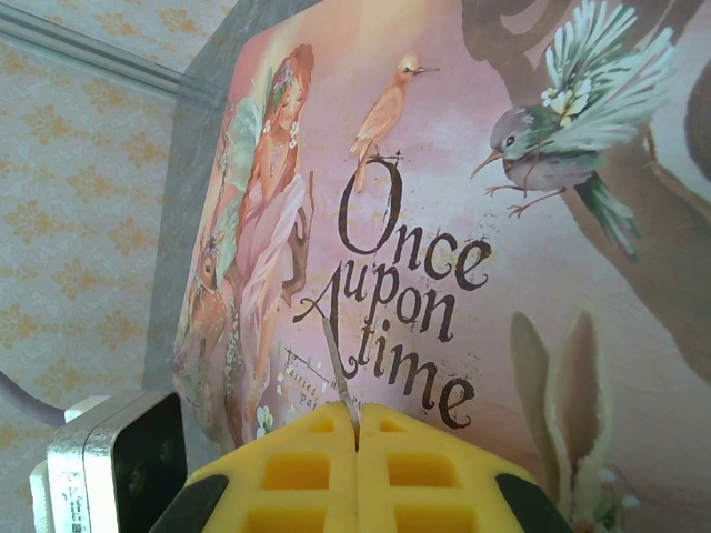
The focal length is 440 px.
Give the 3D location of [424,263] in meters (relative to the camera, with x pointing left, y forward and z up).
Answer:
(-0.015, 0.100, 0.000)

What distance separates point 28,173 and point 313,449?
0.709 metres

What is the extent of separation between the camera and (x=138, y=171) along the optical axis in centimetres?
68.3

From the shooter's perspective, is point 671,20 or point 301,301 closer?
point 671,20

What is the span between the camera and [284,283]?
0.145m

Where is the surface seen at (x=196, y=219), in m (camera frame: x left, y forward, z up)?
(0.193, 0.511, 0.051)

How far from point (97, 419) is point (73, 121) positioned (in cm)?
64.3

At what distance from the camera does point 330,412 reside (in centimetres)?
8.5

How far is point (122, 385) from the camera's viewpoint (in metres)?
0.651

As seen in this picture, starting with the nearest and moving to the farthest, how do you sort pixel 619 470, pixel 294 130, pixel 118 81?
pixel 619 470, pixel 294 130, pixel 118 81

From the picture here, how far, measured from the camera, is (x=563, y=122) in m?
0.079

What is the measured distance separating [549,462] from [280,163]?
12.8cm

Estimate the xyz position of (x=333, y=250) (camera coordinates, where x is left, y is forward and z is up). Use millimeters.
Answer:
(8, 127, 4)

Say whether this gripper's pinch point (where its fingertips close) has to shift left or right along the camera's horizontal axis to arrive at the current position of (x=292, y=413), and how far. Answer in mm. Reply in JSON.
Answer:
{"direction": "left", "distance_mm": 21}

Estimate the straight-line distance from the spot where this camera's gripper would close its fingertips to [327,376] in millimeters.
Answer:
29

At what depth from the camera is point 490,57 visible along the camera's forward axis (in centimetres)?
9.3

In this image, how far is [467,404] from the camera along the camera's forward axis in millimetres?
86

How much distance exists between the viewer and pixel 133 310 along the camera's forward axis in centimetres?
66.6

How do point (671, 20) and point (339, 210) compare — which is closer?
point (671, 20)

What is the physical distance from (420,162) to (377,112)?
2.5cm

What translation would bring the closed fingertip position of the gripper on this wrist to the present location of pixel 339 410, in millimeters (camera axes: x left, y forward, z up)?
(5, -7, 6)

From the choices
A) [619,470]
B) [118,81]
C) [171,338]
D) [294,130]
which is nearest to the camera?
[619,470]

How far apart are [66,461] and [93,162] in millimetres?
628

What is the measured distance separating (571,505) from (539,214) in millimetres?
50

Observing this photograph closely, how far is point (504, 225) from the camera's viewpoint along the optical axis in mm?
86

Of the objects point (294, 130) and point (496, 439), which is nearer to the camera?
point (496, 439)

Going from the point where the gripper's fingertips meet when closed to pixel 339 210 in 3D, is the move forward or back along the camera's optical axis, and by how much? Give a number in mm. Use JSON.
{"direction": "forward", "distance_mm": 34}
